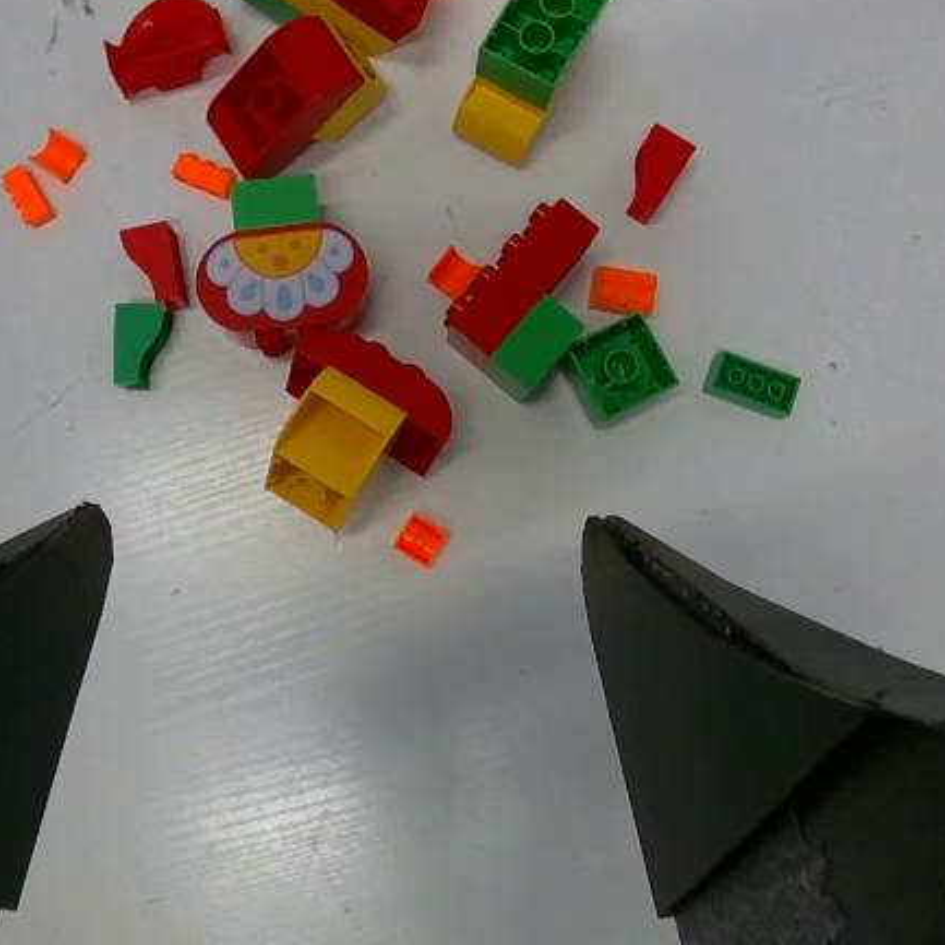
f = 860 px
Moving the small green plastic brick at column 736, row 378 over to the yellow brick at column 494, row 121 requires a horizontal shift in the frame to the left.
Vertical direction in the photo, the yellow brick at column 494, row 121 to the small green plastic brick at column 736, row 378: down.
